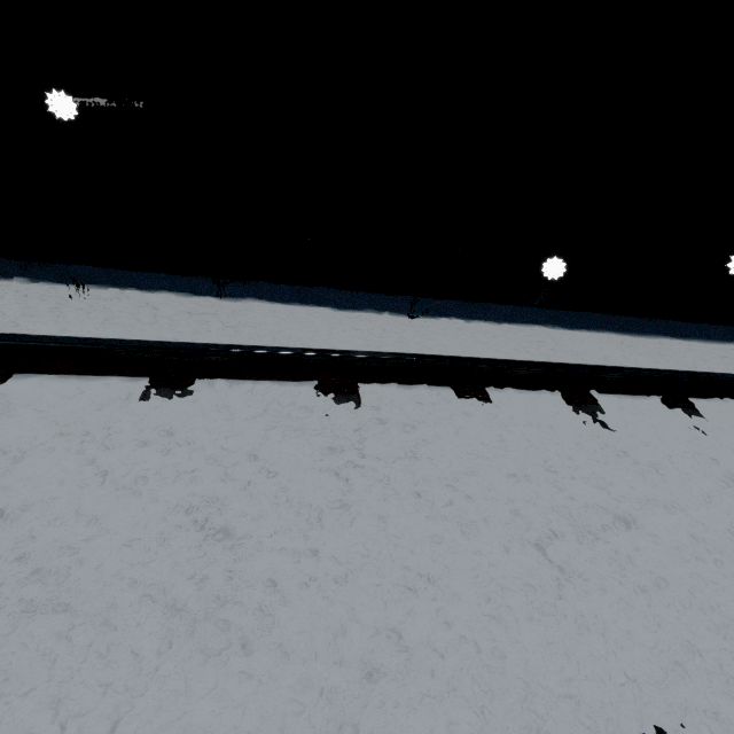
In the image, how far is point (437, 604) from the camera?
138 centimetres

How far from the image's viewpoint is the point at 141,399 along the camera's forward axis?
6.61 feet

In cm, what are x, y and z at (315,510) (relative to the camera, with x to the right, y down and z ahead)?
(-22, 63, 162)

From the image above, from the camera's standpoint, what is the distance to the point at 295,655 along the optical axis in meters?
1.18

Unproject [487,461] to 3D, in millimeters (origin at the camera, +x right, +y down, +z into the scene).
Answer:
(669, 523, 2029)

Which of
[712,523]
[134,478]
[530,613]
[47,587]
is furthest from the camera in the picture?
[712,523]

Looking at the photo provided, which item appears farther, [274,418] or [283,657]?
[274,418]

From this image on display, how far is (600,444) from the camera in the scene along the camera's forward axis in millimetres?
2295

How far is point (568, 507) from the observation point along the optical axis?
1860 millimetres

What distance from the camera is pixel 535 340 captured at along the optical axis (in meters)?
3.43

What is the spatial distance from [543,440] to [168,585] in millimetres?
2047

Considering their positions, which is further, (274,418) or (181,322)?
(181,322)

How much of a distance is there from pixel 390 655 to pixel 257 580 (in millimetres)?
525

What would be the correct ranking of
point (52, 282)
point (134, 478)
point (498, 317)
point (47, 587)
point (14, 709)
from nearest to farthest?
point (14, 709)
point (47, 587)
point (134, 478)
point (52, 282)
point (498, 317)

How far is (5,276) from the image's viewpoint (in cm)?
306

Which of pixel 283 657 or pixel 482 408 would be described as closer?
pixel 283 657

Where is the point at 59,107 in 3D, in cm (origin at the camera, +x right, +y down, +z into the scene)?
(-221, -186, 263)

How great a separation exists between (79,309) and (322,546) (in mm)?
2456

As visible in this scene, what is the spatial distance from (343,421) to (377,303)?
1954mm

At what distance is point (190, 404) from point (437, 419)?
56.3 inches

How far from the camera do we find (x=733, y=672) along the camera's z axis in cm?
134

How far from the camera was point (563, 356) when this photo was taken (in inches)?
125

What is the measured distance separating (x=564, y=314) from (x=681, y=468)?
247cm
